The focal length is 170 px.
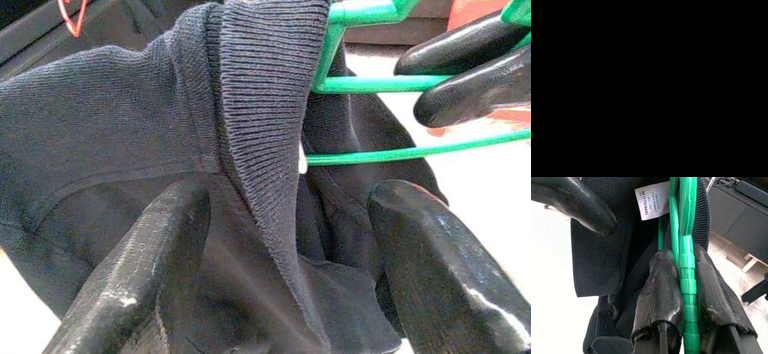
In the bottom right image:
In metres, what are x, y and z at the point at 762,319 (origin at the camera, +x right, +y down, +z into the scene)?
(0.753, 0.363, 1.093)

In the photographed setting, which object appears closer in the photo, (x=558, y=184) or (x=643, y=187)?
(x=558, y=184)

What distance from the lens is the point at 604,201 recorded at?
11.8 centimetres

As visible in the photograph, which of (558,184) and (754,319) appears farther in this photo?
(754,319)

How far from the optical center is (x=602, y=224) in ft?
0.343

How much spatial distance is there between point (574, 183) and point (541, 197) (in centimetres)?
1.8

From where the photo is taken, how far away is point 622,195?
0.122m

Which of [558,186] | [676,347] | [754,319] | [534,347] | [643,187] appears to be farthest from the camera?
[754,319]

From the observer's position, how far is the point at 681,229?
7.3cm

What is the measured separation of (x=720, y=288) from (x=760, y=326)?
4.136 feet

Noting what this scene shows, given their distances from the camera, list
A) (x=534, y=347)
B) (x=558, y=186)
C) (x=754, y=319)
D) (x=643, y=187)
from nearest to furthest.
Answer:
(x=558, y=186)
(x=643, y=187)
(x=534, y=347)
(x=754, y=319)

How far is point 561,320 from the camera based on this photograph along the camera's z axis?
30.56 inches

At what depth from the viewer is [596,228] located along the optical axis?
10.7cm

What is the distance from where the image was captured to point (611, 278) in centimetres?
17.2

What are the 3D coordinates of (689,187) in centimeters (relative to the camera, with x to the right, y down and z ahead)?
(1.5, -3.0, 6.5)

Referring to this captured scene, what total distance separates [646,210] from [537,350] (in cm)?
80.5

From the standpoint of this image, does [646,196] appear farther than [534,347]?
No

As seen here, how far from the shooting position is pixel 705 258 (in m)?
0.076

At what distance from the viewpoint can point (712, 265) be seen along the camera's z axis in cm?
7.4

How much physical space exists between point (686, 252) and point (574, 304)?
0.883m

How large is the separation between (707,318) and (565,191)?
0.090 metres

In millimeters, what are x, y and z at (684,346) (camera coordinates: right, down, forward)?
(13, 29, 60)
